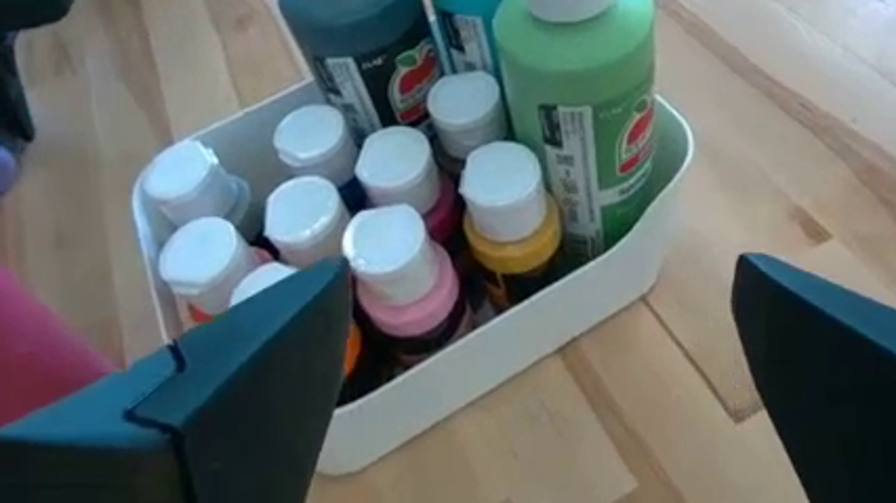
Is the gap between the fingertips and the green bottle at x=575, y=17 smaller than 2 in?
no
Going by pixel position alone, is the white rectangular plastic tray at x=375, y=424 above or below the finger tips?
below
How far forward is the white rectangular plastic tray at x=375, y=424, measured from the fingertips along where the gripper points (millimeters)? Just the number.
104
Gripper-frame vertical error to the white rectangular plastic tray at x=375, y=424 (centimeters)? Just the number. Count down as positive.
11.6
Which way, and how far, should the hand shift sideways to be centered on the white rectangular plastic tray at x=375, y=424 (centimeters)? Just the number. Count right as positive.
-5.4
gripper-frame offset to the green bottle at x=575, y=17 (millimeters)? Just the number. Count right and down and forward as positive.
12, -28, 103
